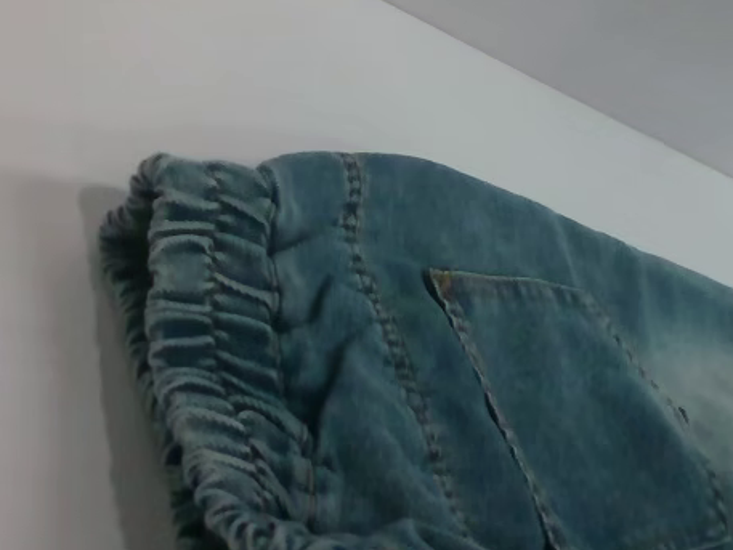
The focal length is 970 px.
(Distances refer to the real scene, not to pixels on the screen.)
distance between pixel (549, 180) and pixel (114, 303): 271 mm
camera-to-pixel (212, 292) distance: 259 mm
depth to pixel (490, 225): 388 mm
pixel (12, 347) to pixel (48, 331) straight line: 11 mm
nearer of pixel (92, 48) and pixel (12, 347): pixel (12, 347)
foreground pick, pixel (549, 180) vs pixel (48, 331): pixel (48, 331)
